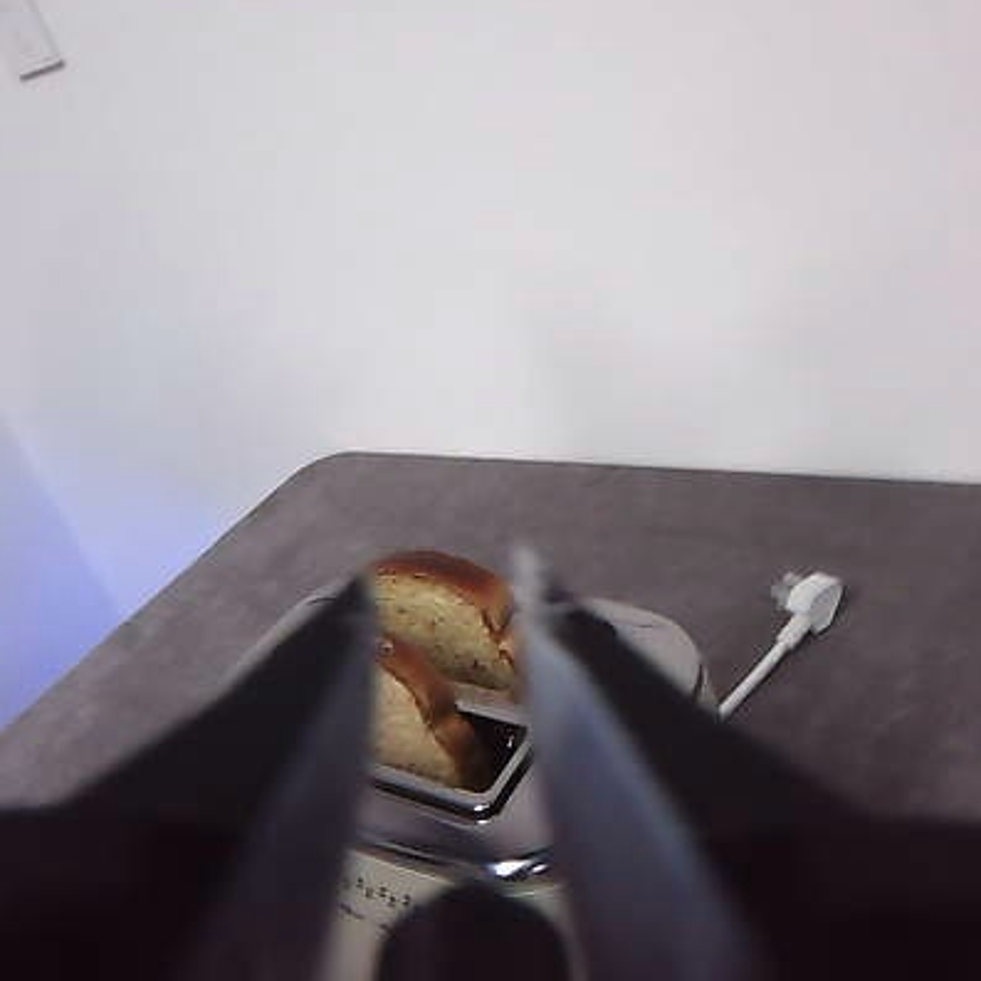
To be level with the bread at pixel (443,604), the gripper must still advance 32.9 cm.
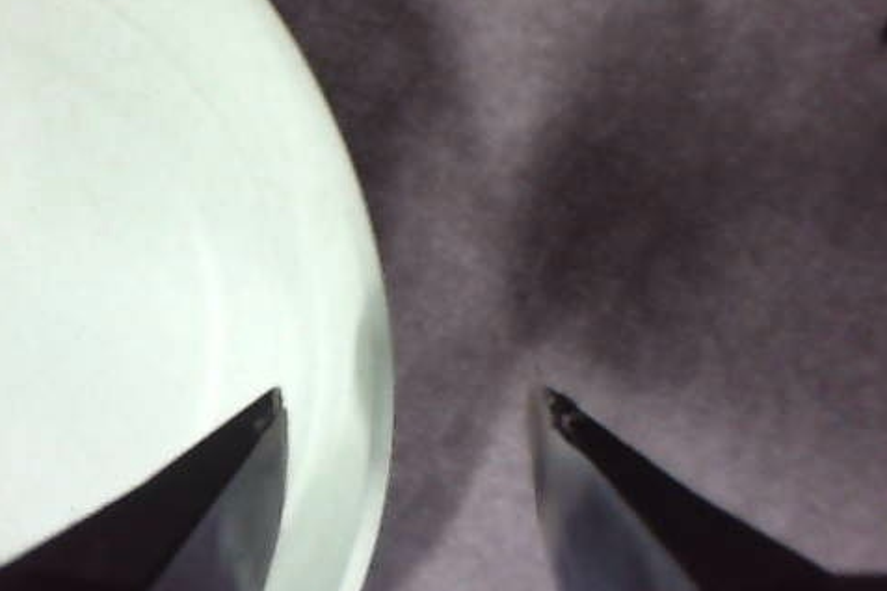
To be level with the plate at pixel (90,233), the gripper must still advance 3.2 cm.
